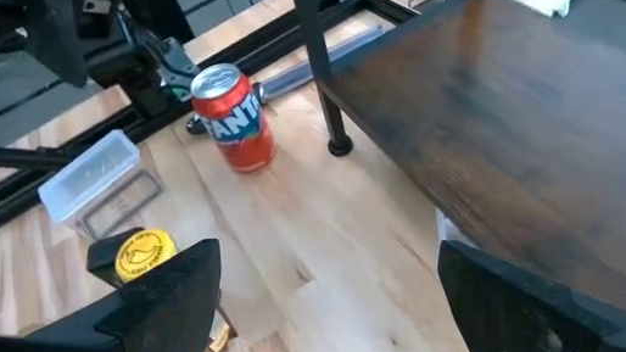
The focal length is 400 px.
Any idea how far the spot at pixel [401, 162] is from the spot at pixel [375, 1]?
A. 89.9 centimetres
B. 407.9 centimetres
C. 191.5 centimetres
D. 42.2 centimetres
D. 42.2 centimetres
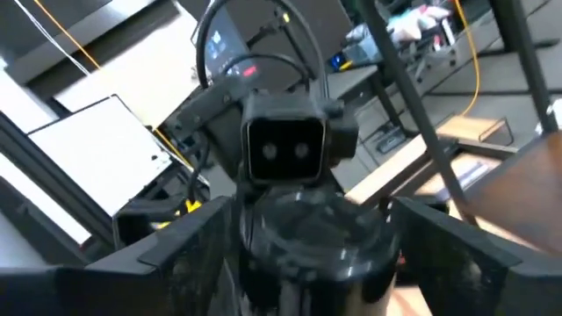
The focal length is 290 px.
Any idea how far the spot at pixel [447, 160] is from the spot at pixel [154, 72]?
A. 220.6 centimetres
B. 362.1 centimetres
B. 362.1 centimetres
